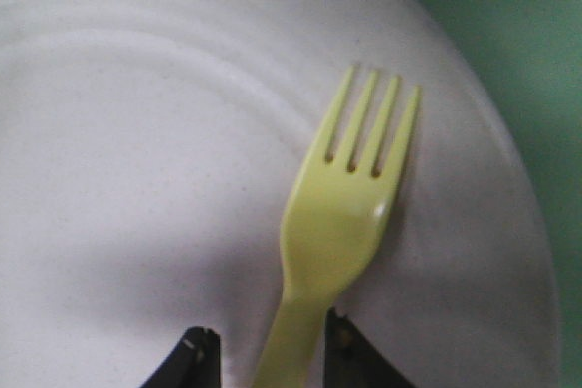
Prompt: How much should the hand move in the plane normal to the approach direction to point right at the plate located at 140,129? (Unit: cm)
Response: Left 3.6 centimetres / up 4.9 centimetres.

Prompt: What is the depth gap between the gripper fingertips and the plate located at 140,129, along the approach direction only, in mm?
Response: Around 37 millimetres.

